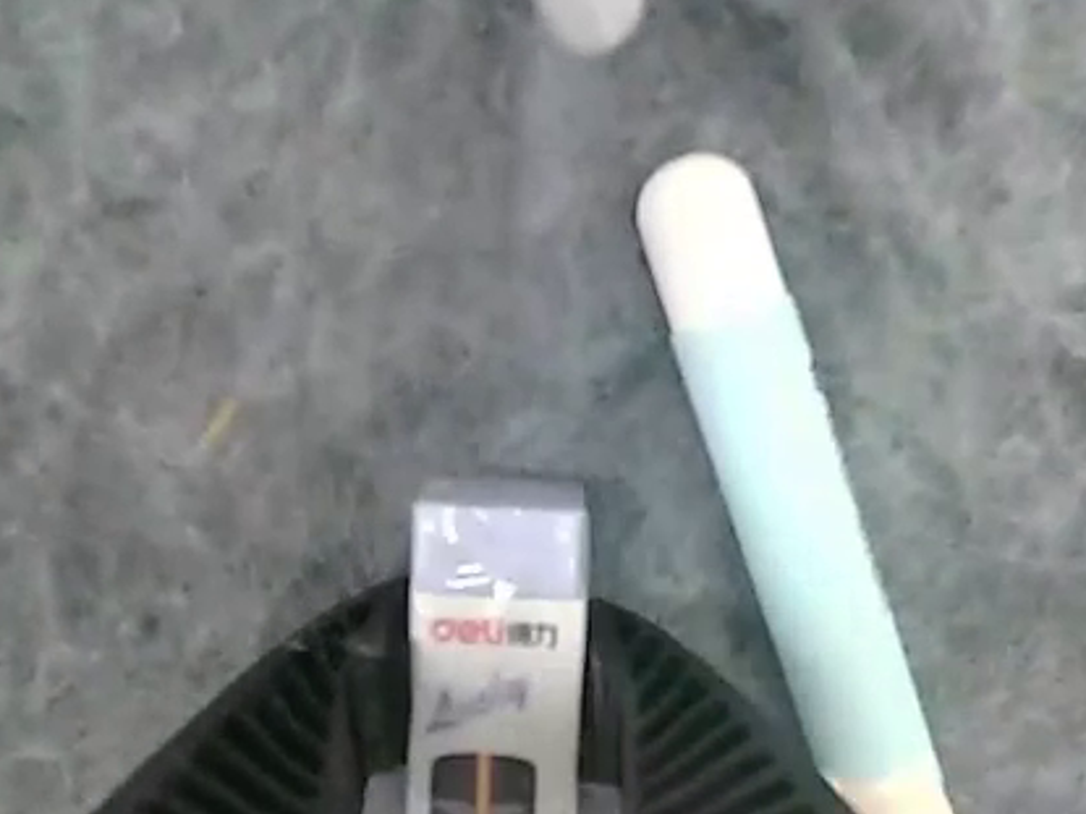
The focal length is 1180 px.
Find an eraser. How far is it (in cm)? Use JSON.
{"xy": [501, 747], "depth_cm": 11.3}
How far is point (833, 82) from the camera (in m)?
0.111
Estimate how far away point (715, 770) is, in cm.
10.1
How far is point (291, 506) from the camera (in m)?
0.116
